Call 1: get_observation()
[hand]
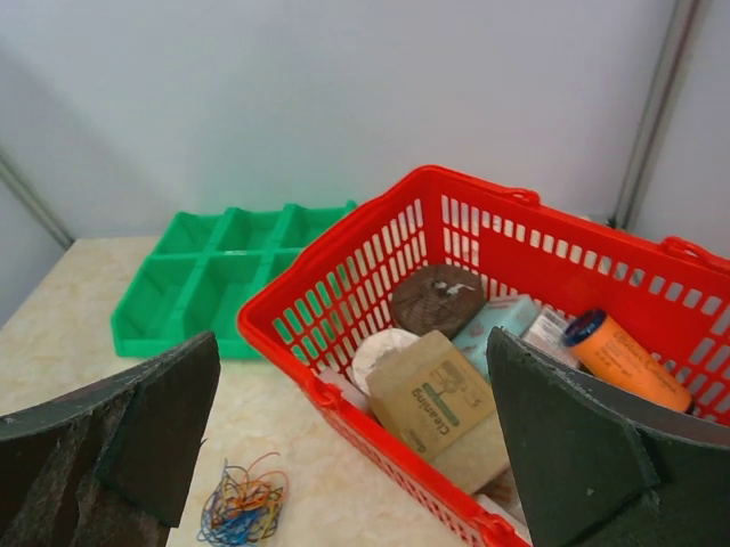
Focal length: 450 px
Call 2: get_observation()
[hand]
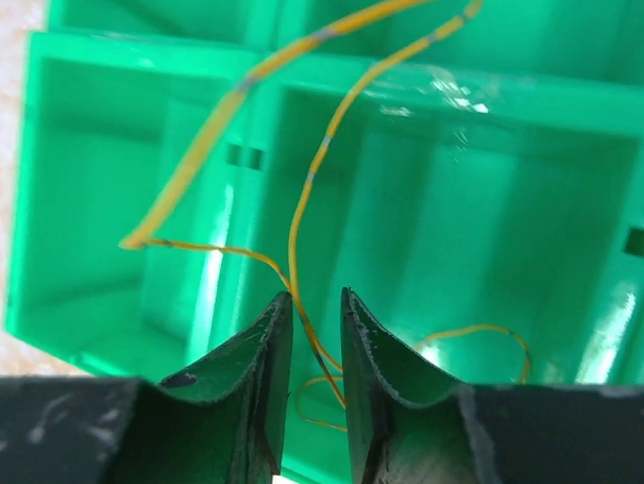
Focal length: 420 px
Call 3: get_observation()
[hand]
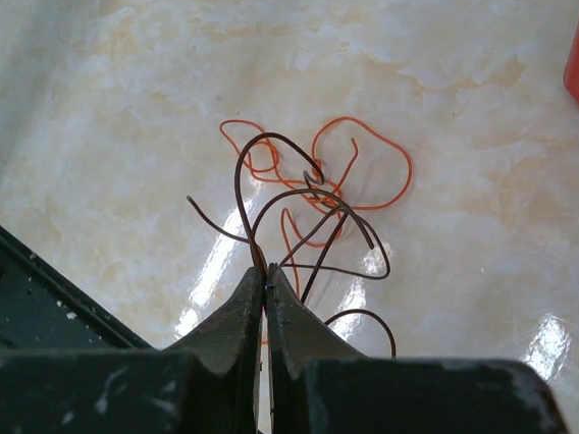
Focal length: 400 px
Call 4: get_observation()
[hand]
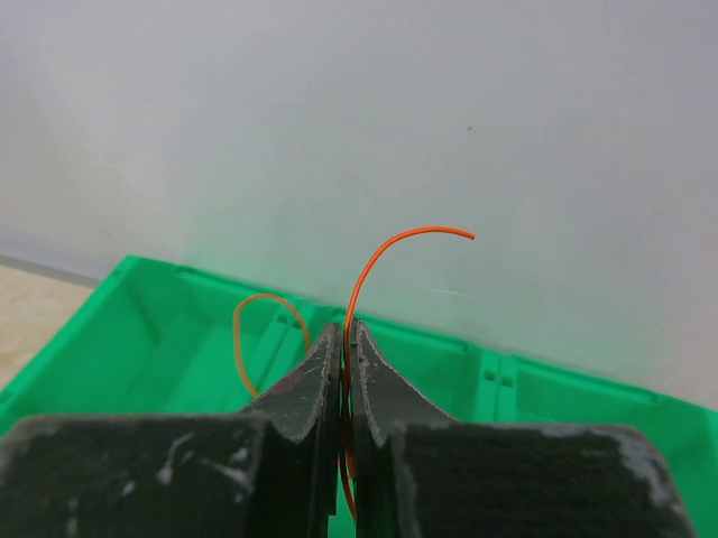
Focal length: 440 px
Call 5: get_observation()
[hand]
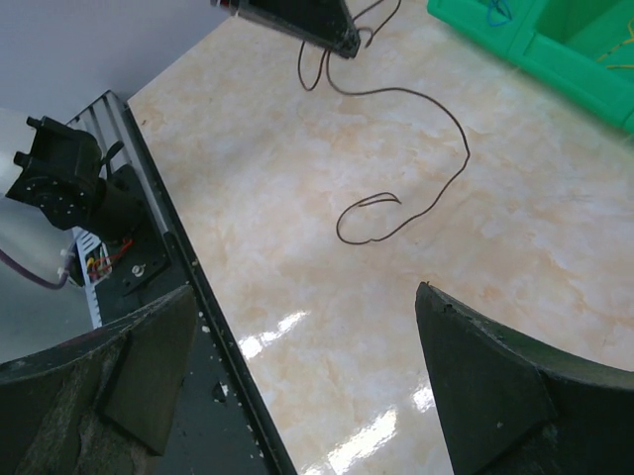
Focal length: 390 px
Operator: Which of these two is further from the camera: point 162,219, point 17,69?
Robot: point 17,69
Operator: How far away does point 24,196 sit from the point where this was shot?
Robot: 36.6 cm
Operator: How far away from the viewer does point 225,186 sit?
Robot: 46.5 cm
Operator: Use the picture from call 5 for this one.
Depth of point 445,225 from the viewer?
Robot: 34.3 cm
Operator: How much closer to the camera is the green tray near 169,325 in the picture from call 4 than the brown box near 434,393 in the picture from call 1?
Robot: 13.2 cm
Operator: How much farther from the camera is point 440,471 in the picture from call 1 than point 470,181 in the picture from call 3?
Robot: 15.4 cm
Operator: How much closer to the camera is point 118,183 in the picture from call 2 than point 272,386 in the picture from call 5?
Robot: 11.4 cm
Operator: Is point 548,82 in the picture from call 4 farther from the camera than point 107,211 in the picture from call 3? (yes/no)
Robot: no
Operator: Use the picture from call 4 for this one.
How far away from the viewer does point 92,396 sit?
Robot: 25.0 cm
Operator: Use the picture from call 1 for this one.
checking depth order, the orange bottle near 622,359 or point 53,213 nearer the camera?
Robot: the orange bottle near 622,359
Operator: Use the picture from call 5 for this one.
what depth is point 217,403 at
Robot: 35.1 cm
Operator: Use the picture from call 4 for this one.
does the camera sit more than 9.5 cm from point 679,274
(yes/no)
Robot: yes
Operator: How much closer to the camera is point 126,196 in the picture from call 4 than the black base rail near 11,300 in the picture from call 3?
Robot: 5.9 cm
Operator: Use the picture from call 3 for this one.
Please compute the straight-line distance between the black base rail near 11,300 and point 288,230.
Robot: 27.7 cm
